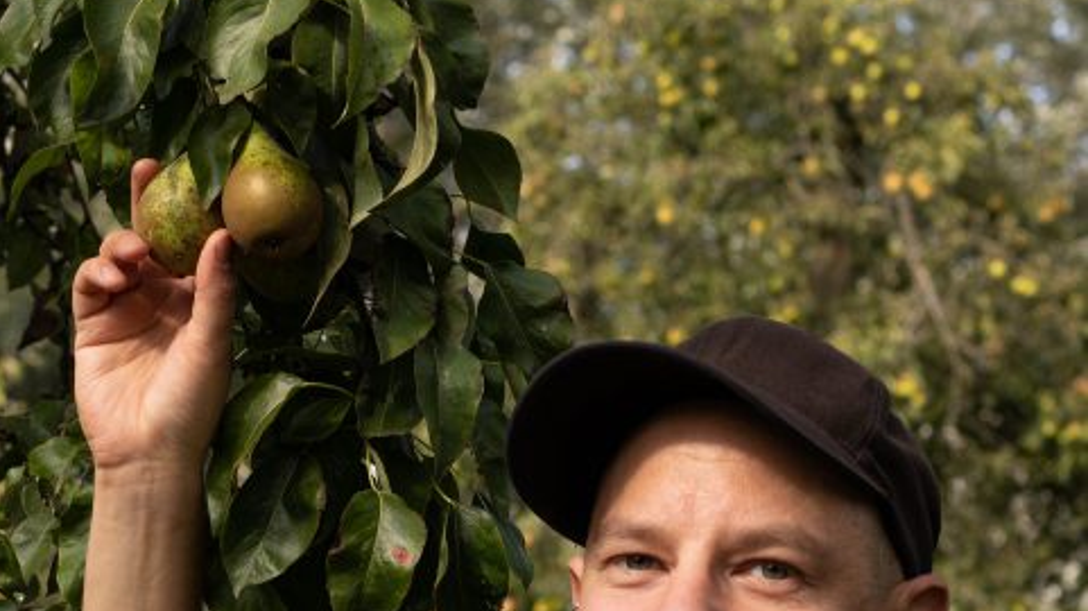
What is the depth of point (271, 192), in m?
1.472
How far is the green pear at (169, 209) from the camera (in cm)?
153.9
